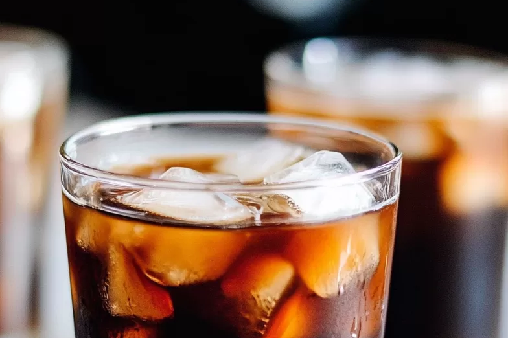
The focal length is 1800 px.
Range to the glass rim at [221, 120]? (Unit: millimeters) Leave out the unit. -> 476
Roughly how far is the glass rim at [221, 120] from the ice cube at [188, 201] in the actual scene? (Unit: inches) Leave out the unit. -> 2.7
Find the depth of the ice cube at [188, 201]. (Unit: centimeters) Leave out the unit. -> 41.2
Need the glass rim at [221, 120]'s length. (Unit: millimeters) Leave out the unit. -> 85
